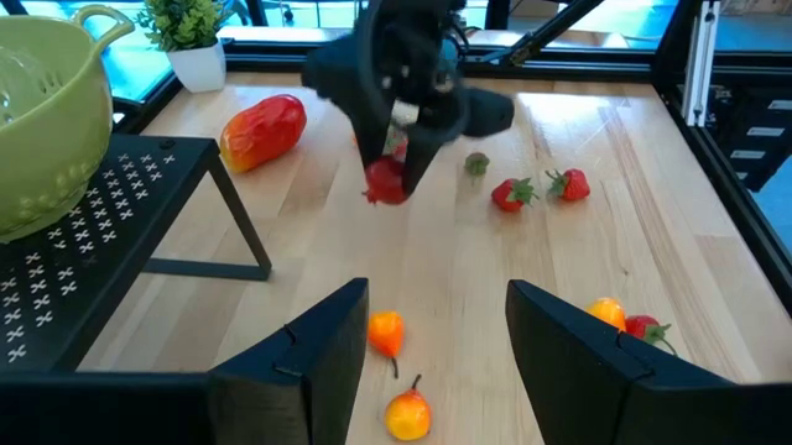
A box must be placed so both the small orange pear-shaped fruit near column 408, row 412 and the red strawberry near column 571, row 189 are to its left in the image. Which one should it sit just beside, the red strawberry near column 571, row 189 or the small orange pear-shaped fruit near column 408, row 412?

the red strawberry

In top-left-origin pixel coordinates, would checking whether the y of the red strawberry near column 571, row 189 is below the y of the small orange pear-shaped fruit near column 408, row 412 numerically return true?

yes

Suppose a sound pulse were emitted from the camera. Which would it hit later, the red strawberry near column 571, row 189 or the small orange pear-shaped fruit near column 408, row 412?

the red strawberry

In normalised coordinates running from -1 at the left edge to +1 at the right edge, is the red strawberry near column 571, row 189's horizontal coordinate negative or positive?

positive

